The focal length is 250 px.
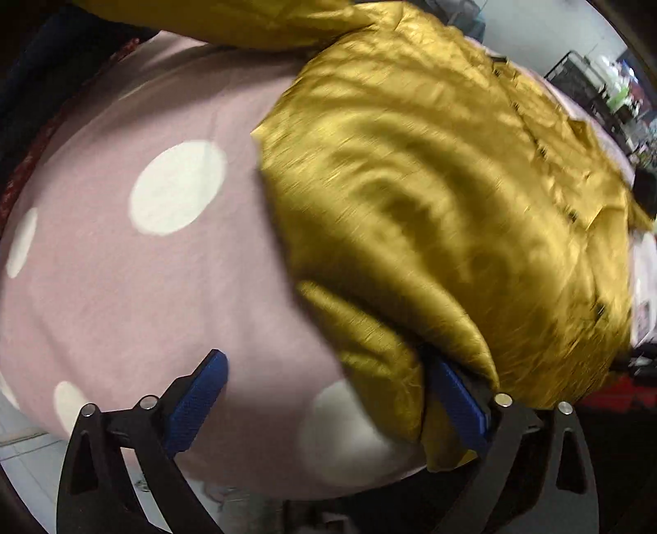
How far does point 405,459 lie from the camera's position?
0.411ft

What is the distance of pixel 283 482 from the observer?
115 millimetres

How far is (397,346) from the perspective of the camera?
0.349 feet

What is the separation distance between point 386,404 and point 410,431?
22 mm

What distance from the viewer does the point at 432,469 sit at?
0.097 metres

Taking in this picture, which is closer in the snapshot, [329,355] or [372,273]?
[372,273]

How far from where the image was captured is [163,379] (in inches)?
4.68

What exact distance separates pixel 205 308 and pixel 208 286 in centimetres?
1.2

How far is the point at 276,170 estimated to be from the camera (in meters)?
0.109

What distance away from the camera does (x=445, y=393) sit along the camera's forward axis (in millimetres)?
87

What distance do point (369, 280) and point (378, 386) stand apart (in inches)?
2.17

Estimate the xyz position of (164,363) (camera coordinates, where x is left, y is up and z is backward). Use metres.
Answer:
(0.097, -0.053, -0.120)

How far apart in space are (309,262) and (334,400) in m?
0.080

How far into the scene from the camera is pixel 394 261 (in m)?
0.096

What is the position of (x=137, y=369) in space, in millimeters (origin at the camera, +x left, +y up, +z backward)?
(120, -60, -117)

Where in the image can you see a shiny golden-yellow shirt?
[431,185]
